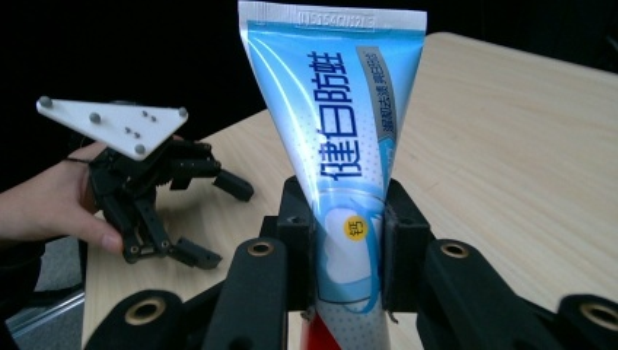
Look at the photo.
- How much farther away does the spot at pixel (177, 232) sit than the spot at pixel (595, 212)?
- Approx. 3.3 inches.
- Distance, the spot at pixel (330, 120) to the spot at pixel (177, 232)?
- Approx. 11.4 inches.
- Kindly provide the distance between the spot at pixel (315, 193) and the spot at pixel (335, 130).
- Approx. 0.7 inches.
